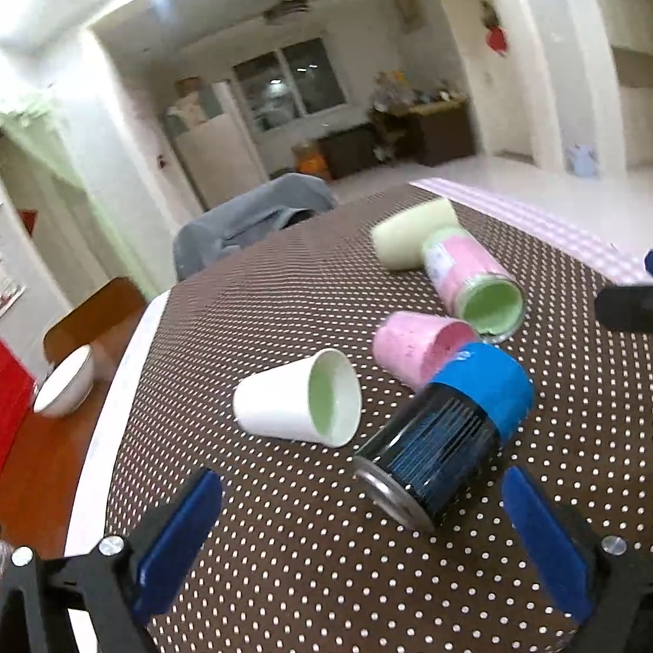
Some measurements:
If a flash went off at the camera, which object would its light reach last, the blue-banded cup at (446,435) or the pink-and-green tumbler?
The pink-and-green tumbler.
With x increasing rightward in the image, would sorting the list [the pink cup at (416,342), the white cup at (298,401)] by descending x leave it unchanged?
Yes.
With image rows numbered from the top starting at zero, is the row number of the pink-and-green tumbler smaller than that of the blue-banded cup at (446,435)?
Yes.
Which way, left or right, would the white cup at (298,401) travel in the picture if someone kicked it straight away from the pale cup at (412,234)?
Left.
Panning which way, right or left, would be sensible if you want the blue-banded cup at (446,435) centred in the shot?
Right.
